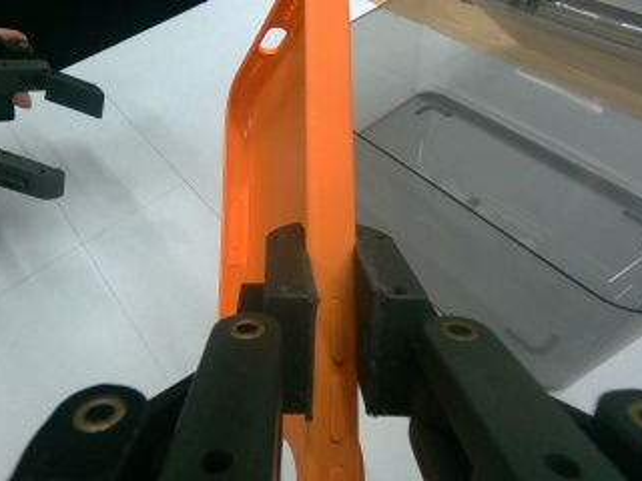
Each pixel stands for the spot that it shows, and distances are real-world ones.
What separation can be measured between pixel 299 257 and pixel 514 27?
1.061ft

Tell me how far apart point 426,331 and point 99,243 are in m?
0.31

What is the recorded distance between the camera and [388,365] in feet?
0.25

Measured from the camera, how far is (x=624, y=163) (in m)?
0.33

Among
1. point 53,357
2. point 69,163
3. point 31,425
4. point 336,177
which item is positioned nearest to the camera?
point 336,177

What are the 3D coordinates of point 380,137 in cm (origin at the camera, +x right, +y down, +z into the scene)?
(4.8, -8.5, 36.3)

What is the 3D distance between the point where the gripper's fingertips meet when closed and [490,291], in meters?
0.14

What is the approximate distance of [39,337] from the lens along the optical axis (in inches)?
10.80

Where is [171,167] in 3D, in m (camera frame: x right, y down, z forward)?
(-0.126, -0.062, 0.360)

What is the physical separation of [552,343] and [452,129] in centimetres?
20.8

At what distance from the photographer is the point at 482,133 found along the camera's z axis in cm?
35.9

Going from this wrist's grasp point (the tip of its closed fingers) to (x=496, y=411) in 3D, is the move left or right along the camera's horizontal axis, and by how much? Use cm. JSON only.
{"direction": "right", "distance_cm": 2.1}

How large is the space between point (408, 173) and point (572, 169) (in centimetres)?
19.0

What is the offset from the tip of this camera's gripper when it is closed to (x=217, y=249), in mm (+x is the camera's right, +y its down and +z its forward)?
(-74, 0, 197)

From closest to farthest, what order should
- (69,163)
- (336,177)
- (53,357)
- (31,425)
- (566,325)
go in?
(336,177) → (566,325) → (31,425) → (53,357) → (69,163)

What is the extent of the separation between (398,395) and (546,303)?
138 millimetres

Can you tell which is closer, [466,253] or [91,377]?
[466,253]

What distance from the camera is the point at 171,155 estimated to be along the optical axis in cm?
36.8

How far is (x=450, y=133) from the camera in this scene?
361mm

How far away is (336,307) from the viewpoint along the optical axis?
0.09m

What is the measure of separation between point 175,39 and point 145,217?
0.26 metres

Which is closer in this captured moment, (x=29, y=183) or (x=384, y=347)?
(x=384, y=347)

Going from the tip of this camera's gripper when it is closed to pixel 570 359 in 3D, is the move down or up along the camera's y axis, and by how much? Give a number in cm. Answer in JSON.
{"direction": "down", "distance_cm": 4.8}

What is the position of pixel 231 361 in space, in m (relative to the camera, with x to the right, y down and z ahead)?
(-0.013, 0.017, 0.061)

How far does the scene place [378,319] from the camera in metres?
0.07

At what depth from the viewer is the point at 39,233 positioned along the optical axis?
0.33 metres

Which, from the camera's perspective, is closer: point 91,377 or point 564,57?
point 91,377
